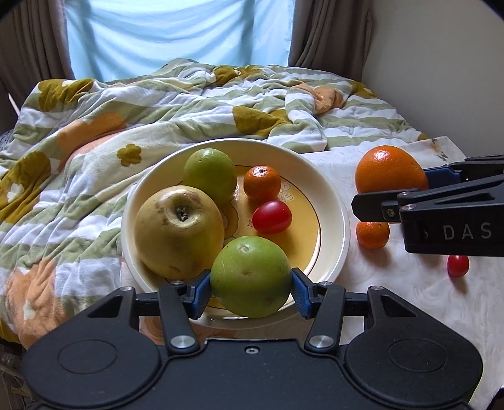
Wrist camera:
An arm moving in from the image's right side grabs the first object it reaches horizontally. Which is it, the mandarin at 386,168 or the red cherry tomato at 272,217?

The mandarin

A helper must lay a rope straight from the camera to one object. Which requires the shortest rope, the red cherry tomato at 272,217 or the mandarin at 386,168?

The mandarin

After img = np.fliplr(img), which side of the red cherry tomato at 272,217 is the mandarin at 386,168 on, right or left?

Left

